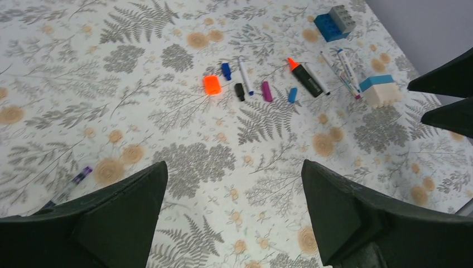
<question>Do you know how far the fingertips are from the orange-tipped highlighter near (306, 79)?</question>
<answer>15.2 inches</answer>
<question>How far must the jaws travel forward to reach the level of the purple pen near (266, 91)?</question>
<answer>10.8 inches</answer>
<question>What's the left-right separation from the fingertips to the purple pen near (266, 91)?</question>
<answer>right by 2.2 inches</answer>
